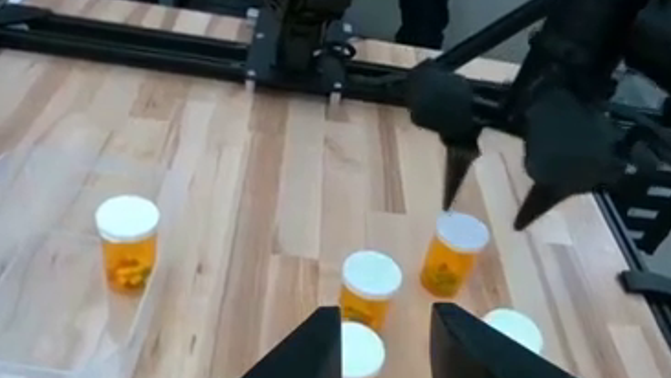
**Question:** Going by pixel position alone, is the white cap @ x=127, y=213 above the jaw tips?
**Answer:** Yep.

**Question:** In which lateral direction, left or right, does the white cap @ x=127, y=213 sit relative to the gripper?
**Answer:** left

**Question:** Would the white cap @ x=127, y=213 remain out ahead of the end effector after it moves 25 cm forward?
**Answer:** Yep.

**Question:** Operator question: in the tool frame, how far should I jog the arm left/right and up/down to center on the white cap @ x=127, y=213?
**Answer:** 16.8 cm left, 8.5 cm down.

